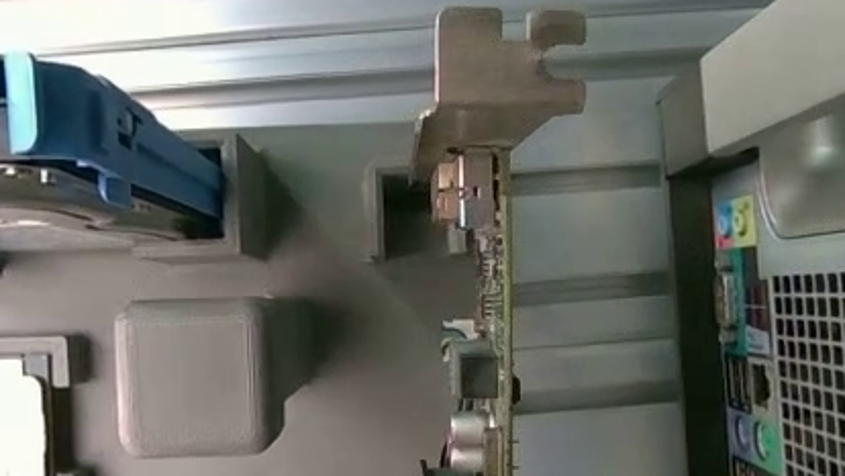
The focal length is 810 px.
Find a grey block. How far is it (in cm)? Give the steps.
Position in the image: (209, 368)
Endpoints: (209, 301), (213, 454)
Size in the image = √((213 - 209)² + (454 - 301)²) = 153 px
True size ≈ 2.8 cm
Depth = focal length × true size / size in the image = 810 × 2.8 / 153 = 14.8 cm
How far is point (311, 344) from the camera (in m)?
0.289
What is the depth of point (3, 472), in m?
0.271
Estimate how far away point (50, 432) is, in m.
0.274
